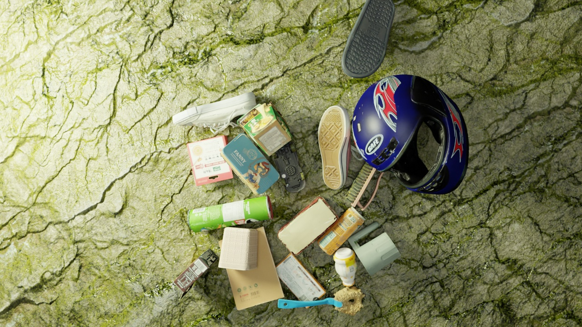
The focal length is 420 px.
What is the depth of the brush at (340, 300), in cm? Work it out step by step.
Edge pixels: (278, 299), (362, 306)
Real span parallel to the image plane ≈ 23.8 cm
Span in the image = √((362 - 278)² + (306 - 299)²) = 84 px
Depth = focal length · real span / span in the image = 420 · 23.8 / 84 = 119.0 cm
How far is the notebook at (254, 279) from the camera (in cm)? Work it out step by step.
Edge pixels: (258, 228), (278, 299)
Real span parallel to the image plane ≈ 21.3 cm
Span in the image = √((278 - 258)² + (299 - 228)²) = 74 px
Depth = focal length · real span / span in the image = 420 · 21.3 / 74 = 120.9 cm
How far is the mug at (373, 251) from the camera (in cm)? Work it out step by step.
Edge pixels: (362, 228), (386, 265)
Real span parallel to the image plane ≈ 12.4 cm
Span in the image = √((386 - 362)² + (265 - 228)²) = 44 px
Depth = focal length · real span / span in the image = 420 · 12.4 / 44 = 118.4 cm
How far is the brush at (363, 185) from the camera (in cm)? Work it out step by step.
Edge pixels: (375, 168), (353, 207)
Real span parallel to the image plane ≈ 12.6 cm
Span in the image = √((375 - 353)² + (207 - 168)²) = 45 px
Depth = focal length · real span / span in the image = 420 · 12.6 / 45 = 117.6 cm
